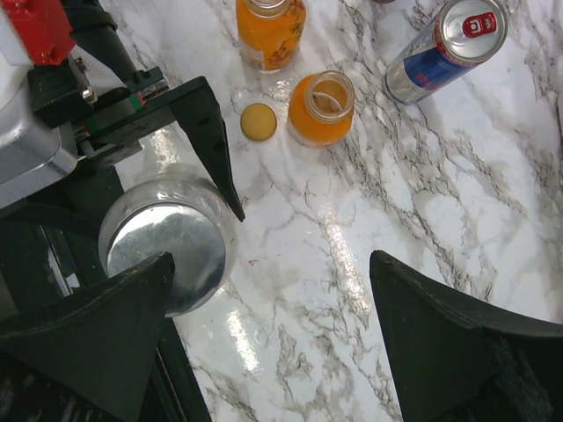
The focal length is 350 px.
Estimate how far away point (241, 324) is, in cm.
39.7
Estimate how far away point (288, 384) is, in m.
0.403
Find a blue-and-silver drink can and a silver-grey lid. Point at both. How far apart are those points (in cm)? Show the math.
Blue-and-silver drink can: pixel (462, 37), depth: about 25.1 cm
Silver-grey lid: pixel (171, 228), depth: about 15.4 cm
Difference in the image plane: about 22.7 cm
Depth difference = 25.1 - 15.4 = 9.7 cm
Straight-line distance = sqrt(difference in the image plane^2 + depth difference^2) = sqrt(22.7^2 + 9.7^2) = 24.7 cm
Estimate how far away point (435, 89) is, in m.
0.319
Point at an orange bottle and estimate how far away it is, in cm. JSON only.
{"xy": [270, 25], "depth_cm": 29.1}
